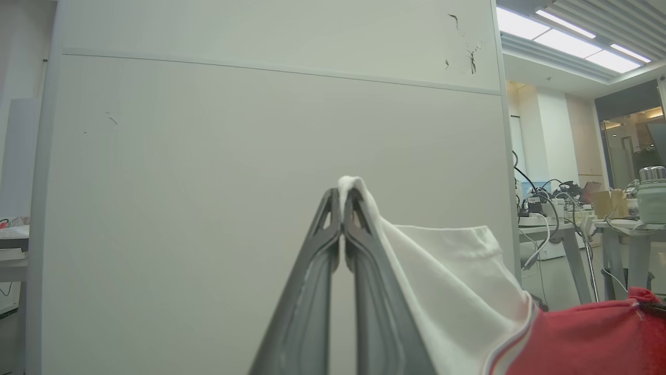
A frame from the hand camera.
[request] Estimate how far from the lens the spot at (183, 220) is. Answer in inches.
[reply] around 18.7 in
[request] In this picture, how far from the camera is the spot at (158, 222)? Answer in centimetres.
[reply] around 46.3 cm
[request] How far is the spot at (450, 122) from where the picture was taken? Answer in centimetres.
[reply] around 60.1 cm
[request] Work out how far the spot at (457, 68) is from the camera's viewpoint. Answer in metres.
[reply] around 0.622 m
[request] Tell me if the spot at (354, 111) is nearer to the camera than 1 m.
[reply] yep
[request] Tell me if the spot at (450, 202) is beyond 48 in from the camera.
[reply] nope
